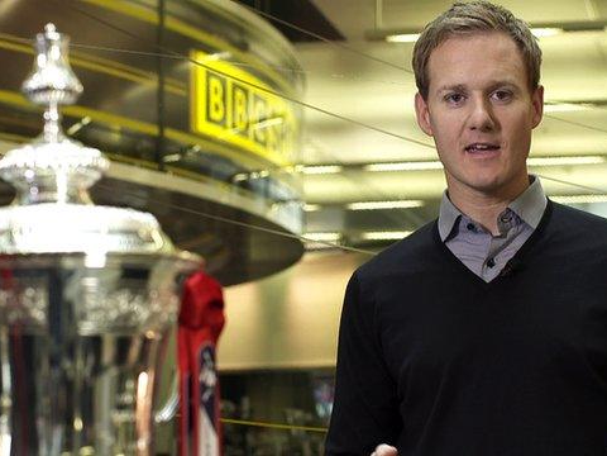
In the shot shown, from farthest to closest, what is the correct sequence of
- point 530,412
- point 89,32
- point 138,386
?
point 89,32
point 530,412
point 138,386

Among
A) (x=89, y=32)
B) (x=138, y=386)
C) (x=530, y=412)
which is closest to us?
(x=138, y=386)

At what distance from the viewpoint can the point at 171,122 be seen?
156 inches

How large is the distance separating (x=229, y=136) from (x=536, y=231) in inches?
96.9

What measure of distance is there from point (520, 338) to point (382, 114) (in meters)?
2.87

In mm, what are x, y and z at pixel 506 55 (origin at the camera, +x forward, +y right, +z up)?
(1519, 189, 161)

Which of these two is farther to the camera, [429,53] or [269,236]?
[269,236]

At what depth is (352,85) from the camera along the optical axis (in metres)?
4.33

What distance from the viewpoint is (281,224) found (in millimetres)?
4117

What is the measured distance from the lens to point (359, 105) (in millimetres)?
4335

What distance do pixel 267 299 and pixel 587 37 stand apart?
116 cm

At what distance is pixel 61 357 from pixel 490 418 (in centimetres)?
57

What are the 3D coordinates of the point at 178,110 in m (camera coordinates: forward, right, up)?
(3.97, -0.30, 0.29)

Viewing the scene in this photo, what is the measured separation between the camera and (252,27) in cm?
418

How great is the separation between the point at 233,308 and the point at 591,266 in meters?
2.47

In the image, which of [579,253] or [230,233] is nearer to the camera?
[579,253]

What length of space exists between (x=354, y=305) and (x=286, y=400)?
242 cm

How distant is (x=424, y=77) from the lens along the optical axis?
5.21 feet

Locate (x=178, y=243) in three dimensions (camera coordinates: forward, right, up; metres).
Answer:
(3.87, -0.30, -0.04)

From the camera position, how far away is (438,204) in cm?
428

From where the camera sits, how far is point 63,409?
1.04 metres

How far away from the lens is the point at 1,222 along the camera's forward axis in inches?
41.8

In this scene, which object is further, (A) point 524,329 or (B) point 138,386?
(A) point 524,329
